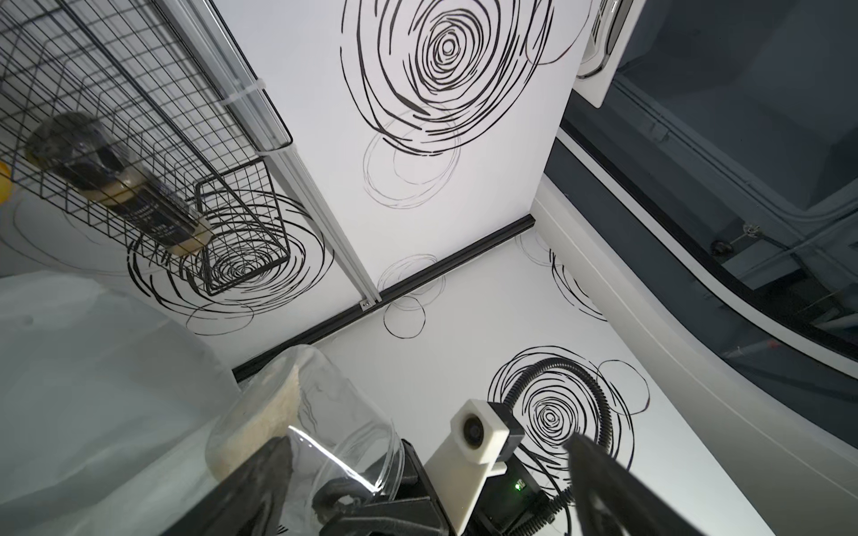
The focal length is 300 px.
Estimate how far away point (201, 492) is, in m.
0.265
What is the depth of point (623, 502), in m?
0.066
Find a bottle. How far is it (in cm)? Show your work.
Pixel: (129, 198)
Endpoints: (107, 207), (139, 158)
Apparent size = sqrt((139 - 107)^2 + (207 - 158)^2) = 59 px
True size: about 3.8 cm
Distance from the camera = focal length * true size / apparent size = 300 * 3.8 / 59 = 19.3 cm
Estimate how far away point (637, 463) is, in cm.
64.5
